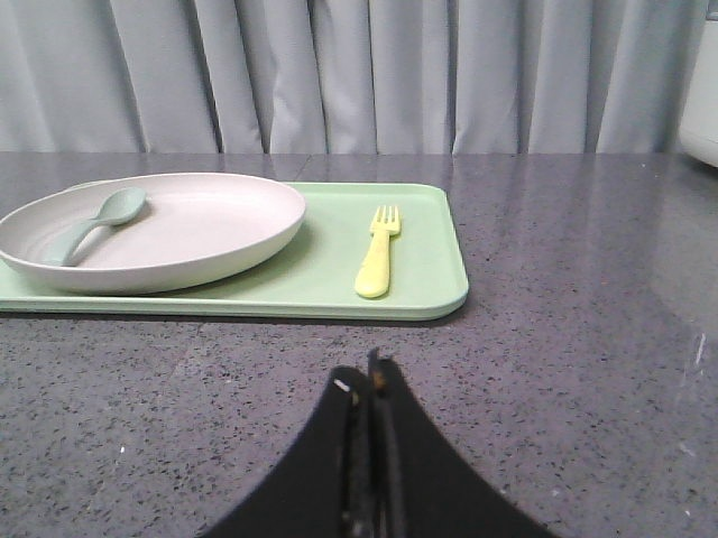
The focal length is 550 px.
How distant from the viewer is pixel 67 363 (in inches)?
11.86

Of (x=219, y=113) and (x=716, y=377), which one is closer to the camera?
(x=716, y=377)

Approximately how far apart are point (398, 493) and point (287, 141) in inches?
28.86

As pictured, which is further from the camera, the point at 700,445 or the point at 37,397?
the point at 37,397

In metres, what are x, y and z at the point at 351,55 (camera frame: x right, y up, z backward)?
(-0.005, 0.261, -0.721)

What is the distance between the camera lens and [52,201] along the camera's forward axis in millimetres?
470

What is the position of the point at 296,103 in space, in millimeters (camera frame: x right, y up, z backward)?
(-80, 206, -748)

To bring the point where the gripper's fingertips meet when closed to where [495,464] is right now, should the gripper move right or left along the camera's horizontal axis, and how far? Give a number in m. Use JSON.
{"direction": "right", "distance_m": 0.054}

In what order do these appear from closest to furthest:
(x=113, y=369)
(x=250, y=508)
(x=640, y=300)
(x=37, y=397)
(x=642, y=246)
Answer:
1. (x=250, y=508)
2. (x=37, y=397)
3. (x=113, y=369)
4. (x=640, y=300)
5. (x=642, y=246)

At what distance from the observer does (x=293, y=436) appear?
0.245 metres

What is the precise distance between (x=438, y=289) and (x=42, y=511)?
245 millimetres

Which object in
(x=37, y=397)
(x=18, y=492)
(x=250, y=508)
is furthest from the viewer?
(x=37, y=397)

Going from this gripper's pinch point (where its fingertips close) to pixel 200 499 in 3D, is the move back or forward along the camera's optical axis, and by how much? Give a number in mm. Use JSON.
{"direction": "forward", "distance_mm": 99}

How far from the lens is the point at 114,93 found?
758mm

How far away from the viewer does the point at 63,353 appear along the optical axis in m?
0.311

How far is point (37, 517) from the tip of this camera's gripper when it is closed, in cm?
16.7

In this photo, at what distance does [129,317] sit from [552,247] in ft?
1.026

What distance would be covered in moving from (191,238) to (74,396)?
0.202 m

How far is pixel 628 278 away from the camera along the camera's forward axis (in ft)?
1.258

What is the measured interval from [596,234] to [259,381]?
0.316 m

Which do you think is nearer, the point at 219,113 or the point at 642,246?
the point at 642,246

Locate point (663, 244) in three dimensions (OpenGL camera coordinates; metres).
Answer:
(0.242, 0.009, -0.437)

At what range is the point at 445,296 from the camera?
35.7cm

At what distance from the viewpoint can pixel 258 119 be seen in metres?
0.776

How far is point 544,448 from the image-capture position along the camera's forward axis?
0.774 ft

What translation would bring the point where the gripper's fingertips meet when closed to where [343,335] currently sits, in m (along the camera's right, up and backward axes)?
(-0.010, -0.015, -0.205)
